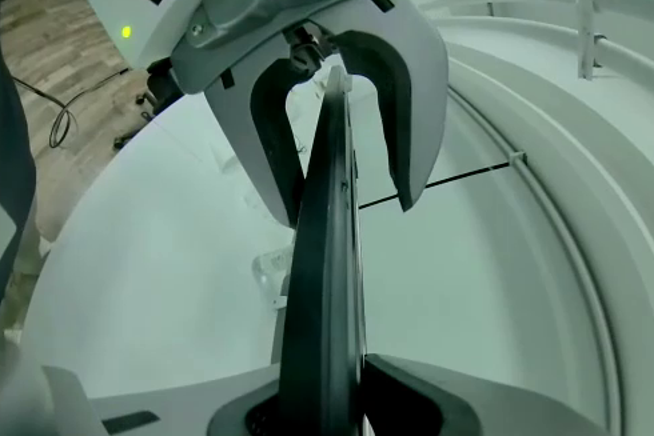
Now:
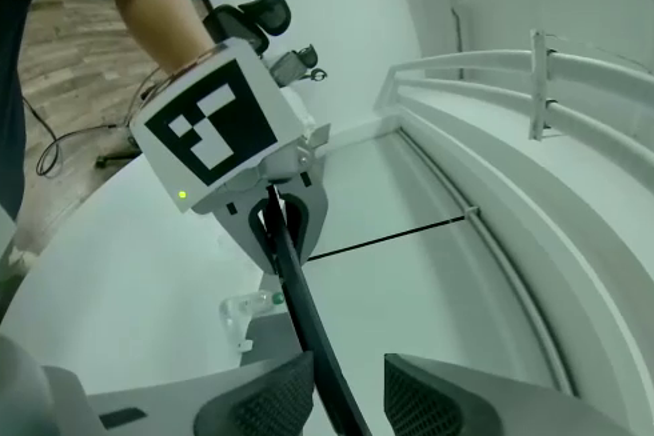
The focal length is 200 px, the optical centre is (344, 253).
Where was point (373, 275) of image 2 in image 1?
[410, 227]
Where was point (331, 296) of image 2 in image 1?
[366, 250]
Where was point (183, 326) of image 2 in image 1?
[215, 286]
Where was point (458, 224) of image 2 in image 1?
[502, 171]
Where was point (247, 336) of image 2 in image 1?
[282, 292]
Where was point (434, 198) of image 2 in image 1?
[475, 143]
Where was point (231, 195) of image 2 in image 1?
moved
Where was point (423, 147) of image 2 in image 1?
[458, 89]
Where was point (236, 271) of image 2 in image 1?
[266, 227]
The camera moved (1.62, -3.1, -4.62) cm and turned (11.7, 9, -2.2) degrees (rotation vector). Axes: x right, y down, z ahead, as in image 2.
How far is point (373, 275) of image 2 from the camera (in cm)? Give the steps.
Same point in image 1: (410, 227)
Lens distortion: small
With the camera's turn undone = (410, 227) rotated by (-11.7, -9, 2.2) degrees = (376, 270)
Parallax in y = 270 - 275 = -5 px, too small to triangulate
Depth by eye: about 95.3 cm
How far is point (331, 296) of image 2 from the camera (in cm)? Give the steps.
Same point in image 1: (366, 250)
Lens distortion: small
With the camera's turn undone = (366, 250) rotated by (-11.7, -9, 2.2) degrees = (334, 292)
Parallax in y = 292 - 296 = -4 px, too small to triangulate
Depth by eye: about 94.3 cm
